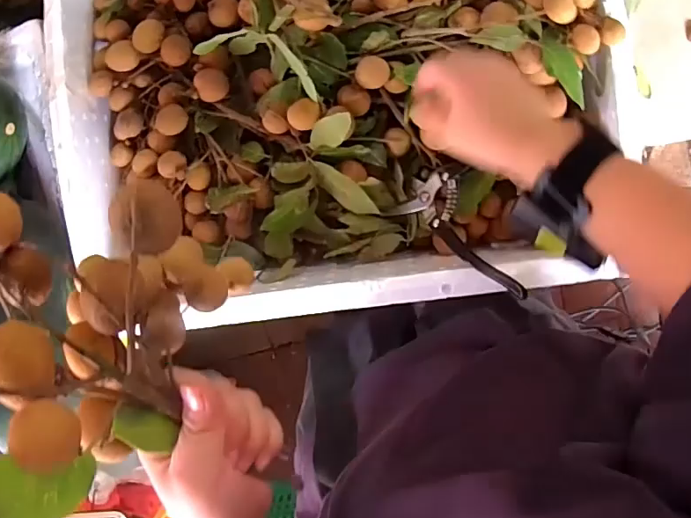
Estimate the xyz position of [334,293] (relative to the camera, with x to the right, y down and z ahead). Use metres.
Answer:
(-0.009, 0.029, 0.445)

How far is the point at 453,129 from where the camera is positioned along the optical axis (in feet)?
1.053

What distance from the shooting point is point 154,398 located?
0.200 metres

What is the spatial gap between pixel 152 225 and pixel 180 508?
123 mm

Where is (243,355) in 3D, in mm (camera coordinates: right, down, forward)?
(-200, 184, 1031)

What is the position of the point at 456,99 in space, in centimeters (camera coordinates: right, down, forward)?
(6.6, -9.9, 31.5)

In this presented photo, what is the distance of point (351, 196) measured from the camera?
1.547 feet

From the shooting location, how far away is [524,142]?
291mm

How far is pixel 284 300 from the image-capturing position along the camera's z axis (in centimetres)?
44.4

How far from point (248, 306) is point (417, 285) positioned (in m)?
0.142

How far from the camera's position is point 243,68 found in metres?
0.486

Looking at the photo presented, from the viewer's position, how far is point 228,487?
21.3cm

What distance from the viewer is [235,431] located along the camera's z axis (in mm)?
226

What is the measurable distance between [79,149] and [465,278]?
0.364 m

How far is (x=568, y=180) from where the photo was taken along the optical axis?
0.886ft
